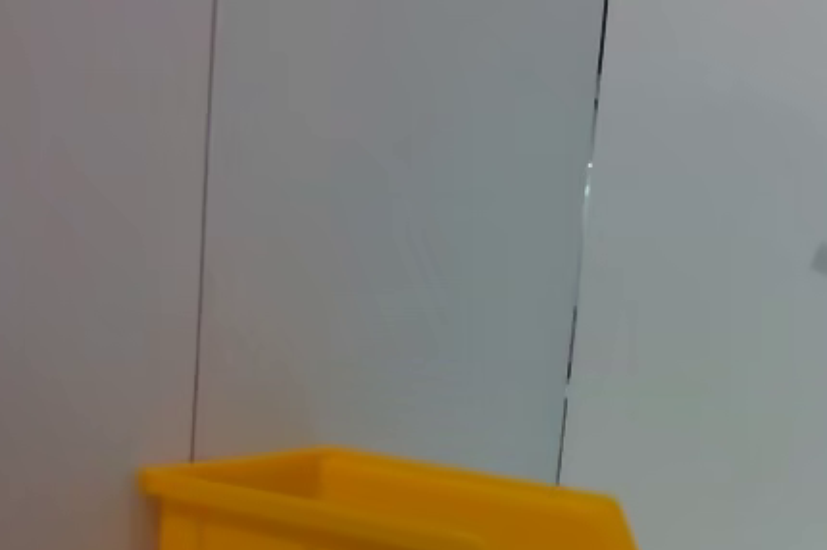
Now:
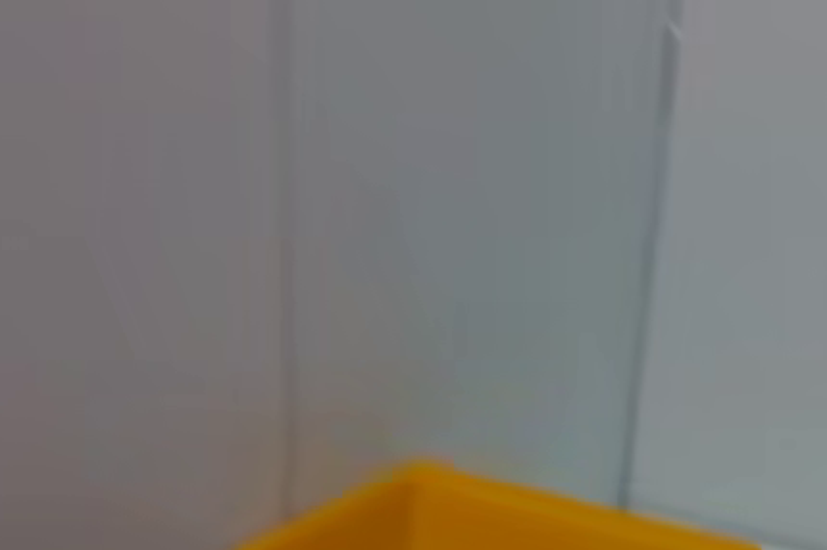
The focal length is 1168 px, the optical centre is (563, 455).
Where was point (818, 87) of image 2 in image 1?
[709, 182]
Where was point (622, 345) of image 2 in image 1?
[542, 409]
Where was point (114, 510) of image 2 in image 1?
[27, 390]
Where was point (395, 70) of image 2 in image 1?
[311, 95]
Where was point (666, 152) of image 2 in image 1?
[582, 242]
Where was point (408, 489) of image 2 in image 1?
[313, 465]
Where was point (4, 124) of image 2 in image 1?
out of view
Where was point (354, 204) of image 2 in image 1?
[269, 196]
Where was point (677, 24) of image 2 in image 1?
[590, 132]
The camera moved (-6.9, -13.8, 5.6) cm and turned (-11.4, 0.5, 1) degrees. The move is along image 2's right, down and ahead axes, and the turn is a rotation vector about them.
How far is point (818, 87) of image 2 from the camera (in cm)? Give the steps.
Match in image 1: (709, 182)
Lens distortion: small
Without the rotation = (709, 182) rotated by (11.4, -0.5, -1) degrees = (701, -81)
Shift in y = -81 - 87 = -168 px
Pixels from centre = -81 - 455 = -536 px
Depth = (focal length * move down - pixels from centre * move ahead) / shift = (1168 * (-13.8) - (-536) * 5.6) / (-168) = (-16118.4 - (-3001.6)) / (-168) = -13116.8 / (-168) = 78.1 cm
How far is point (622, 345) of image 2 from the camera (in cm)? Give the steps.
Match in image 1: (542, 409)
Lens distortion: small
Without the rotation = (542, 409) rotated by (11.4, -0.5, -1) degrees = (528, 172)
Shift in y = 172 - 345 = -173 px
Pixels from centre = 172 - 455 = -283 px
Depth = (focal length * move down - pixels from centre * move ahead) / shift = (1168 * (-13.8) - (-283) * 5.6) / (-173) = (-16118.4 - (-1584.8)) / (-173) = -14533.6 / (-173) = 84.0 cm
